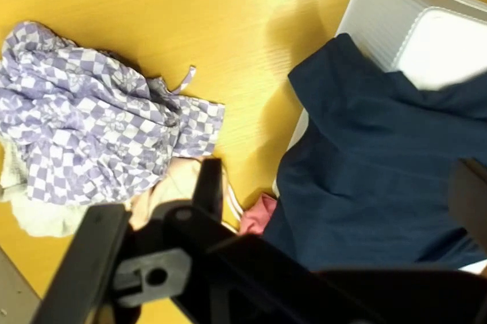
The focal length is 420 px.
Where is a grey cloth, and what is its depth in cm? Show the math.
Location: (96, 124)
Edge pixels: (74, 203), (116, 59)
Size in the image = sqrt((116 - 74)^2 + (203 - 59)^2) = 150 px
Physical size: about 19.1 cm
Depth = focal length * physical size / size in the image = 420 * 19.1 / 150 = 53.5 cm
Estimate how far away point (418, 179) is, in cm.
46.4
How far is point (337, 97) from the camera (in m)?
0.455
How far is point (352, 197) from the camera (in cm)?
47.8
